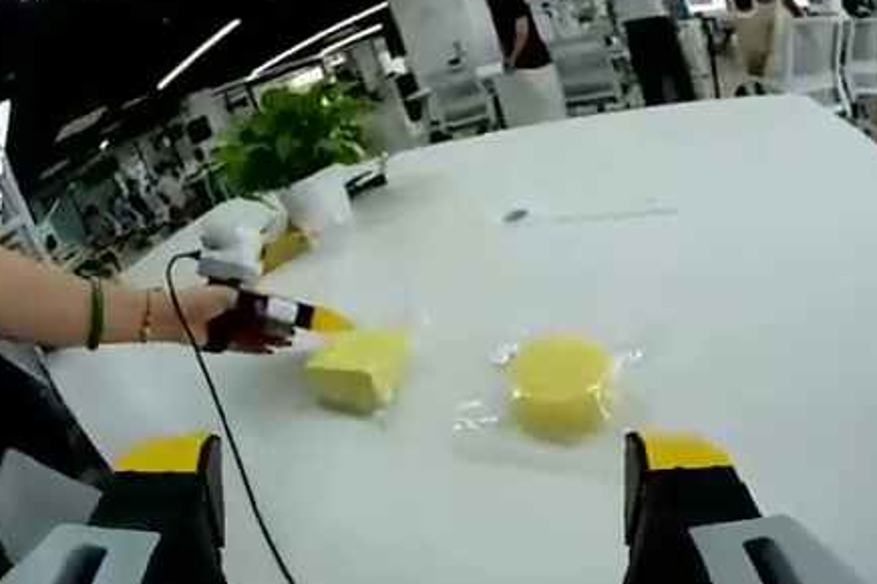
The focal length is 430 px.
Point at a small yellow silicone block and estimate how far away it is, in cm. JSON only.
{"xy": [355, 369], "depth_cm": 37.1}
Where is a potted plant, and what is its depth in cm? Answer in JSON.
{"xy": [288, 150], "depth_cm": 74.0}
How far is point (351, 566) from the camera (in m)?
0.235
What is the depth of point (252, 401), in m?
0.449
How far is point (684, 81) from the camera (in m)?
2.236
